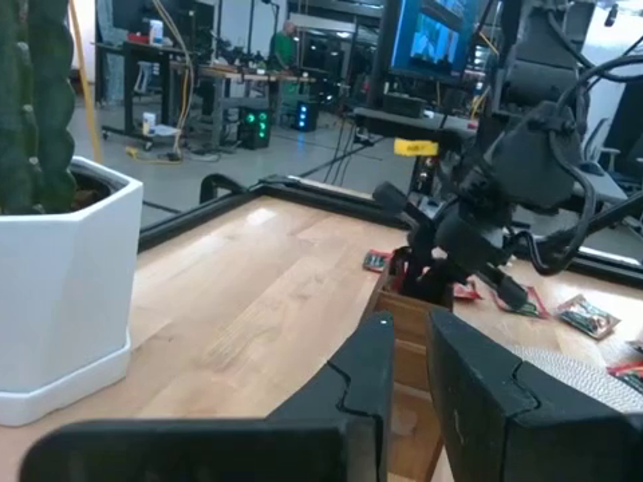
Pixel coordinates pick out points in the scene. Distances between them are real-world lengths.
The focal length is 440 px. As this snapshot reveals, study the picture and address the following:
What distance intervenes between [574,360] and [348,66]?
12.835 feet

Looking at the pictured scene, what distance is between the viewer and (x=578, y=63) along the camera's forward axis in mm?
375

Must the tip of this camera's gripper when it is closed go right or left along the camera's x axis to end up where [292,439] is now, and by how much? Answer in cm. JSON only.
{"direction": "left", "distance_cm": 2.4}

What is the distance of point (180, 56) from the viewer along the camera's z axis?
3788 millimetres

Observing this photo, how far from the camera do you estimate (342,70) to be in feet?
13.975

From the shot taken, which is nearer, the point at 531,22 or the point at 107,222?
the point at 107,222

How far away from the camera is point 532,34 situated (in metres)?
0.391

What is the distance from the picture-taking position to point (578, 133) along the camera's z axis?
1.018 feet

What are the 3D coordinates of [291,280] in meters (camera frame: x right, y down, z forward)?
(-0.034, 0.046, 0.516)

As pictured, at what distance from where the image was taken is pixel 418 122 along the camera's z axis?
1222 millimetres

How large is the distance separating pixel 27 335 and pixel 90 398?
0.067 meters

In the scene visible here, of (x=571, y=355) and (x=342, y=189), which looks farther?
(x=342, y=189)

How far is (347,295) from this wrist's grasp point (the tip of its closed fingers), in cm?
39.7

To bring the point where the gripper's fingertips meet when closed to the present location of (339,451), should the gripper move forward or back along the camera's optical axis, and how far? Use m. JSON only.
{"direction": "back", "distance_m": 0.072}

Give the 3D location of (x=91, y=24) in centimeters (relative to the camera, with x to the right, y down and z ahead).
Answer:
(-185.7, -176.3, 372.9)

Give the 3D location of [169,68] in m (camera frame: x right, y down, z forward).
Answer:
(-1.286, -1.471, 3.854)

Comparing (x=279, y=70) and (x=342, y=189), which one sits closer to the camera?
(x=342, y=189)

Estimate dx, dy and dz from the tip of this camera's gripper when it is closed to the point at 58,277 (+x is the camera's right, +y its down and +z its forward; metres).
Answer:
(-0.174, 0.001, 0.160)

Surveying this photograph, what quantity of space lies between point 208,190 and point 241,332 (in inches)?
15.97

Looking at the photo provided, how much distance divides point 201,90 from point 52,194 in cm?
409.0

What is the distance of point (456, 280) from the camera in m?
0.410

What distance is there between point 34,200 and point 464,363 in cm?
28.4

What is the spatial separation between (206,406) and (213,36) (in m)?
4.109

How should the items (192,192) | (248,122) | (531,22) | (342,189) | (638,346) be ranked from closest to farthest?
1. (531,22)
2. (638,346)
3. (342,189)
4. (192,192)
5. (248,122)

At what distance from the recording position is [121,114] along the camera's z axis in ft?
13.777

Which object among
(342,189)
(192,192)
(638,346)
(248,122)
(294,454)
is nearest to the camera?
(294,454)

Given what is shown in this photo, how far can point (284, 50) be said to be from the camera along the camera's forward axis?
4221mm
